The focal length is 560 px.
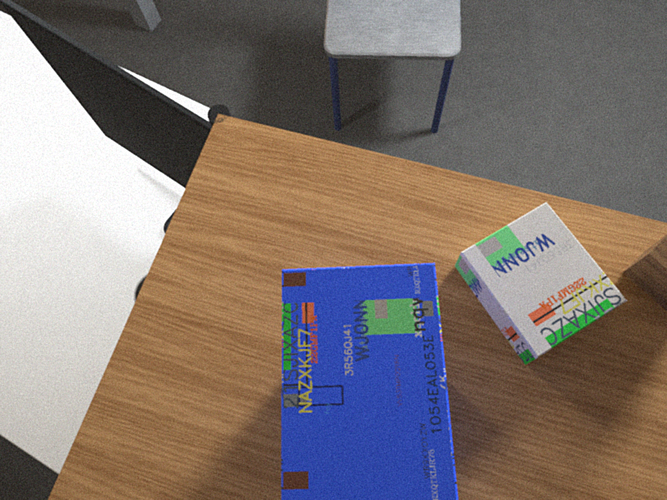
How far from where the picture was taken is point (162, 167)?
3.291 ft

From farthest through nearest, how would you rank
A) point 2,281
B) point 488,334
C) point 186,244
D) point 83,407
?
1. point 2,281
2. point 83,407
3. point 186,244
4. point 488,334

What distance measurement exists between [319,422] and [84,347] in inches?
37.49

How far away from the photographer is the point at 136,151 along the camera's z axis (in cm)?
102.9

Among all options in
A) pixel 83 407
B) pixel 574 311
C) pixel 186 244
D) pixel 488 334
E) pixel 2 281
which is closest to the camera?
pixel 574 311

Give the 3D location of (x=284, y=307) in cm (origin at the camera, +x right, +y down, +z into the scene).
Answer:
(-2.0, 2.3, 22.6)

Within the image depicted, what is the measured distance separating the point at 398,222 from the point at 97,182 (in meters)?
0.93

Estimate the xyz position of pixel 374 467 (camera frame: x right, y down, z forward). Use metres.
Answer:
(0.015, 0.079, 0.203)

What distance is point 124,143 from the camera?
3.403 feet

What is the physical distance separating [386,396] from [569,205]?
26.9 cm

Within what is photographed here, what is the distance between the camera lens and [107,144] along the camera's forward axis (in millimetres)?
1191

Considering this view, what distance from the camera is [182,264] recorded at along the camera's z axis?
1.350 feet

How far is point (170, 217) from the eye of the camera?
1.11 m

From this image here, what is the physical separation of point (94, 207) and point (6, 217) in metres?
0.18

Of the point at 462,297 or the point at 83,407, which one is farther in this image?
the point at 83,407

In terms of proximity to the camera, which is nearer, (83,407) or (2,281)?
(83,407)

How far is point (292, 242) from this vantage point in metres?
0.41

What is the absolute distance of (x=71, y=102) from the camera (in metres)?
1.24

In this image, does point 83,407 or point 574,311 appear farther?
point 83,407

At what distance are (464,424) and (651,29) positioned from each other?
254.0 cm

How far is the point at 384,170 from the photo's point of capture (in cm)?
43.1

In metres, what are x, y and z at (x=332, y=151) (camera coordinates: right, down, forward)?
(-0.001, -0.077, 0.439)

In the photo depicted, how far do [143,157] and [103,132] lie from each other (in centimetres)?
10.4
